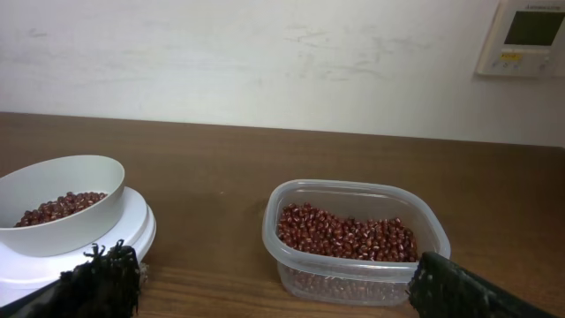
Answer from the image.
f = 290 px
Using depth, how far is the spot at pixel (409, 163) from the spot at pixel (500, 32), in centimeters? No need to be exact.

27 cm

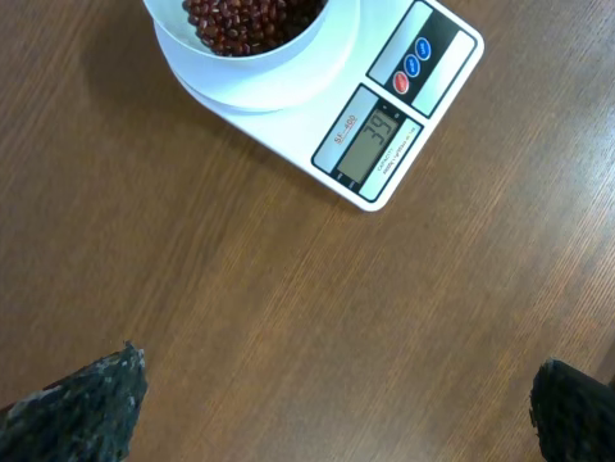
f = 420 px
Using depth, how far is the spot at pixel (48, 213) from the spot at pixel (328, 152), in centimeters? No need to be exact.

23 cm

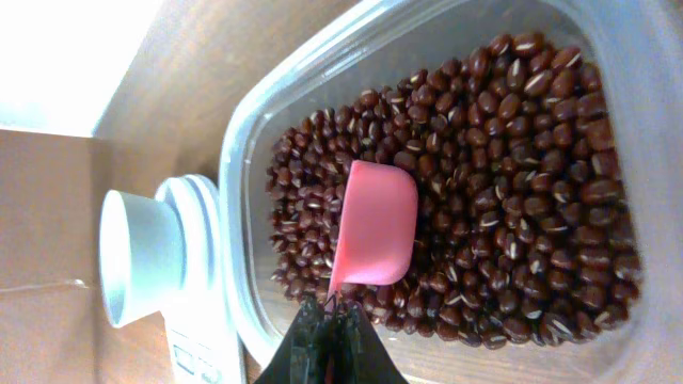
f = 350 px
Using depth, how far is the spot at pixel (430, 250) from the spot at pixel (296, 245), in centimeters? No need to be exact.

7 cm

